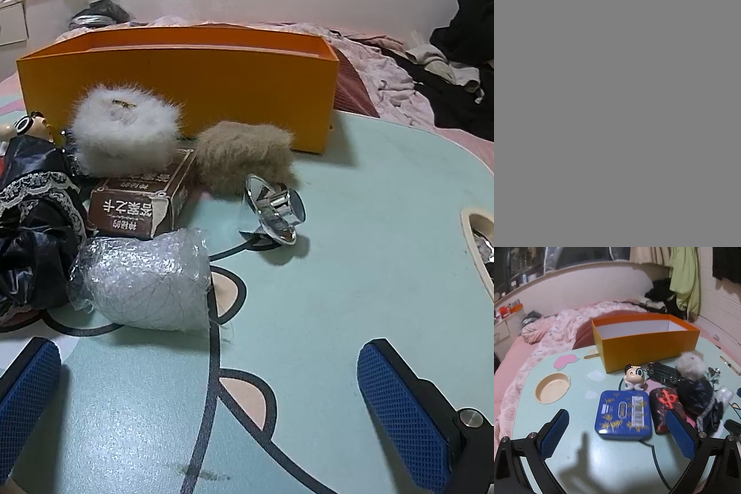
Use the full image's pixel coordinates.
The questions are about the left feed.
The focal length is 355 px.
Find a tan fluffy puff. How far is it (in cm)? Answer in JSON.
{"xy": [244, 155], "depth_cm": 17.5}
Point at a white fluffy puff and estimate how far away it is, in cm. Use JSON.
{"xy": [123, 135], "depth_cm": 14.5}
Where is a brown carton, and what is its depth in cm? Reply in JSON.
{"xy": [147, 201], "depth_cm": 15.0}
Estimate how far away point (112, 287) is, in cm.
10.8
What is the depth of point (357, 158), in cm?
22.3
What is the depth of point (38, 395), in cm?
8.7
